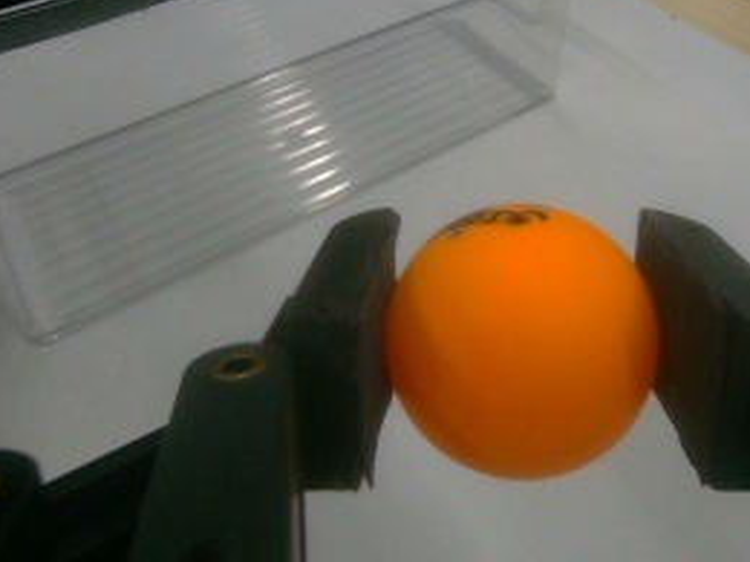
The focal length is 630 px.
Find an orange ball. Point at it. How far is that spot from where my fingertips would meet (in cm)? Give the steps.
Where the fingertips would meet: pixel (510, 252), depth ≈ 11.2 cm
Orange ball: pixel (523, 315), depth ≈ 7.3 cm
Ahead = object depth − fingertip depth = 7.3 − 11.2 = -3.9 cm
Right of the fingertips ≈ -0.2 cm
Down from the fingertips ≈ 0.5 cm
Distance = √(ahead² + right² + down²) = √((-3.9)² + (-0.2)² + 0.5²) = 3.9 cm
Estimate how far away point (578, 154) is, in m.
0.293
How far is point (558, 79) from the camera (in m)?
0.331
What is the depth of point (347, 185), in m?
0.276
